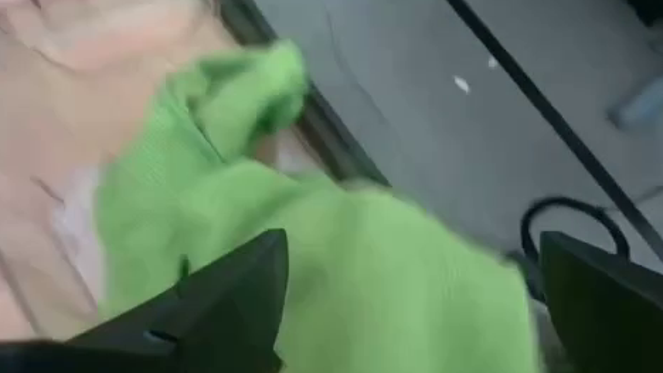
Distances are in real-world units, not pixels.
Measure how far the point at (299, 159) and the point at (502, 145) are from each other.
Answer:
129.1cm
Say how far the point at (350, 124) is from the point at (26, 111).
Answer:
19.3cm
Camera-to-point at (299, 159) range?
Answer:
30.3cm
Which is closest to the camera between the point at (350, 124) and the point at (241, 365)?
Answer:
the point at (241, 365)
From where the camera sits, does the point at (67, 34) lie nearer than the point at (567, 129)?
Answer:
yes
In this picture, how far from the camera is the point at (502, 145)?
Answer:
145.3cm
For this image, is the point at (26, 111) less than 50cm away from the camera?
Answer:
yes
